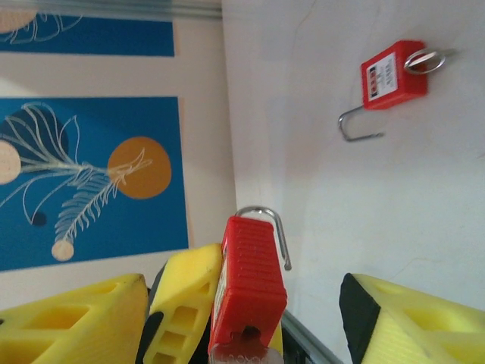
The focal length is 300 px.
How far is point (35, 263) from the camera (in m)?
0.714
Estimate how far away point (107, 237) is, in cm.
75.1
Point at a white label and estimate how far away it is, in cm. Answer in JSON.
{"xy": [381, 73], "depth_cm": 22.0}
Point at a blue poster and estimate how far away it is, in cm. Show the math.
Location: (92, 177)
Edge pixels: (91, 98), (94, 259)
Apparent size = √((94 − 91)² + (259 − 98)²) = 161 px
Real size ≈ 40.5 cm
Depth = focal length × real size ÷ apparent size = 300 × 40.5 ÷ 161 = 75.5 cm
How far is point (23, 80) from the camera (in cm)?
71.1
